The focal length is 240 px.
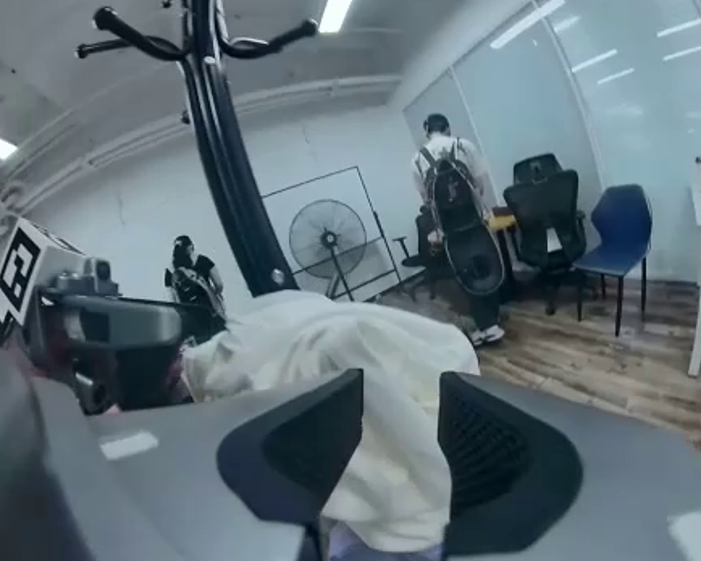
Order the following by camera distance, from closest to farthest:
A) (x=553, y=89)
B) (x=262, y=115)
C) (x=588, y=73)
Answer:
(x=588, y=73), (x=553, y=89), (x=262, y=115)

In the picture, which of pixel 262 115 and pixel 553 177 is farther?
pixel 262 115

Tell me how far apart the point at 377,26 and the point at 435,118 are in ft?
6.46

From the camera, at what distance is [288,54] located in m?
2.31

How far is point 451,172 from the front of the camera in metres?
1.24

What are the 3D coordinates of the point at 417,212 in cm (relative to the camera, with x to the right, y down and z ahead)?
(90.2, -93.2, 317.4)

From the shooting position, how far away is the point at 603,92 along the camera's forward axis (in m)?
0.79

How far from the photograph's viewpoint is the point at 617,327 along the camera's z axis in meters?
0.88

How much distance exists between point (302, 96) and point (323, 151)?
2.372ft

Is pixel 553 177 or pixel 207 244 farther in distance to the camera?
pixel 207 244

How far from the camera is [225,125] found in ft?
0.73

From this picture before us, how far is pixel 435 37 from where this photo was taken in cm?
173.6

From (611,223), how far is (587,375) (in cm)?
99.3

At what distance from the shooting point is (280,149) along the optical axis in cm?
276.8

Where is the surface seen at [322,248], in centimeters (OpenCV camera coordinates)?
(-29.1, -32.4, 250.2)

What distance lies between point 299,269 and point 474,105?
2.48m

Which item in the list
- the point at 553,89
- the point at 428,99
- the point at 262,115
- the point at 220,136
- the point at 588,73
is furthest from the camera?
the point at 262,115

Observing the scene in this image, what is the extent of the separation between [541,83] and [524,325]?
1.91 m

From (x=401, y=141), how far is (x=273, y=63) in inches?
76.68

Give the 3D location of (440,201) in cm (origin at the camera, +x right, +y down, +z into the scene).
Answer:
(53.2, -47.9, 135.4)

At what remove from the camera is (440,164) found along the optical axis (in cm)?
127.7

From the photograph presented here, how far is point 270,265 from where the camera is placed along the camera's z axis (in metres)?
0.26

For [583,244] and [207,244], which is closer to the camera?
[583,244]
